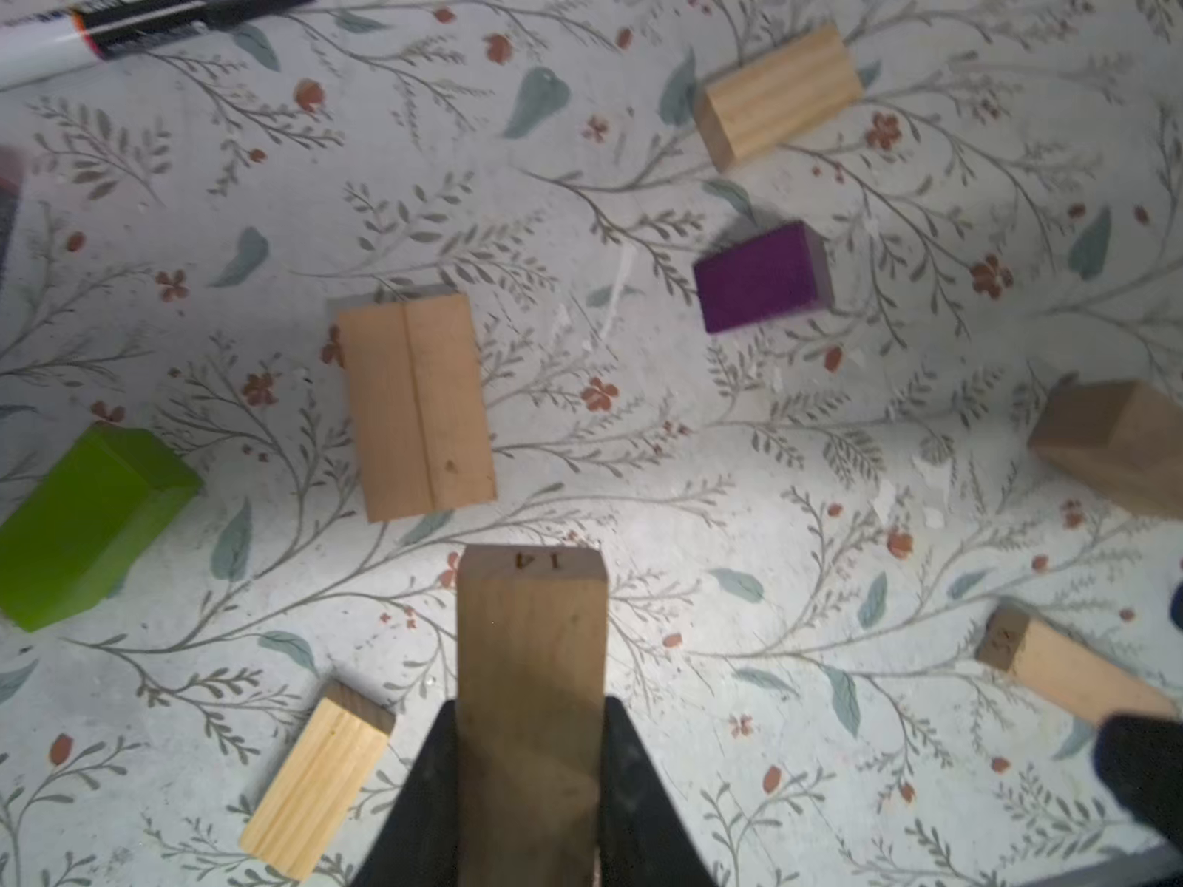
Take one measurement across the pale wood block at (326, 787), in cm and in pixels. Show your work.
True span ~ 2.9 cm
Endpoints: (284, 762), (352, 803)
Span in the image = sqrt((352 - 284)**2 + (803 - 762)**2) = 79 px
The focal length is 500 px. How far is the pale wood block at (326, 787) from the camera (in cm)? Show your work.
Depth = focal length * true span / span in the image = 500 * 2.9 / 79 = 18.4 cm
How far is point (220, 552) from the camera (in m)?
0.196
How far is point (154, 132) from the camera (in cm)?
19.4
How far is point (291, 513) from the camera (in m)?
0.198
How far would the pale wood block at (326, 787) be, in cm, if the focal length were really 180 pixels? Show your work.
Depth = focal length * true span / span in the image = 180 * 2.9 / 79 = 6.6 cm
